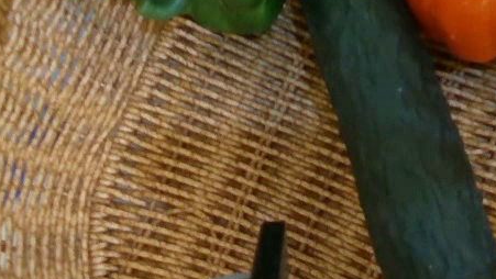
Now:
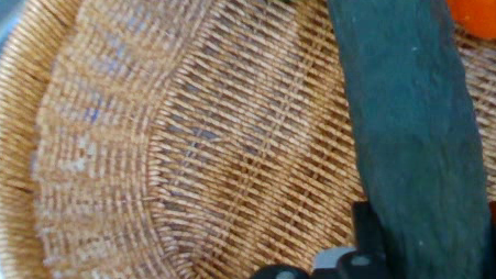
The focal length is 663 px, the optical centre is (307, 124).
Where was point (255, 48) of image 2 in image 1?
[214, 95]
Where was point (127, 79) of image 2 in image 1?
[55, 146]
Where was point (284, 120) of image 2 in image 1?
[257, 180]
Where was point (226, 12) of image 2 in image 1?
[173, 53]
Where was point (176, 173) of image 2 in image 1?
[127, 258]
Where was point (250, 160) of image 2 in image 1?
[219, 235]
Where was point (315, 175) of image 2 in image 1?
[302, 246]
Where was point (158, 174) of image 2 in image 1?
[105, 260]
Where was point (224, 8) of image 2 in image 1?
[171, 48]
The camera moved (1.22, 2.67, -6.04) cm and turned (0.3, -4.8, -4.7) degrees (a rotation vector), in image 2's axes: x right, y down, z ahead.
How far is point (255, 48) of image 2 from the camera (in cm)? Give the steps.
Match in image 1: (214, 95)
Lens distortion: small
With the camera's turn undone = (214, 95) rotated by (-0.3, 4.8, 4.7) degrees = (273, 93)
Parallax in y = 93 − 48 = 45 px
Pixels from centre = 93 − 124 = -31 px
Depth = (focal length × move down − pixels from centre × move ahead) / parallax = (663 × 2.67 − (-31) × (-6.04)) / 45 = (1770.21 − 187.24) / 45 = 1582.97 / 45 = 35.2 cm
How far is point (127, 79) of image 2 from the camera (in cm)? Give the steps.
Match in image 1: (55, 146)
Lens distortion: small
With the camera's turn undone = (55, 146) rotated by (-0.3, 4.8, 4.7) degrees = (116, 131)
Parallax in y = 131 − 79 = 52 px
Pixels from centre = 131 − 124 = 7 px
Depth = (focal length × move down − pixels from centre × move ahead) / parallax = (663 × 2.67 − 7 × (-6.04)) / 52 = (1770.21 − (-42.28)) / 52 = 1812.49 / 52 = 34.9 cm
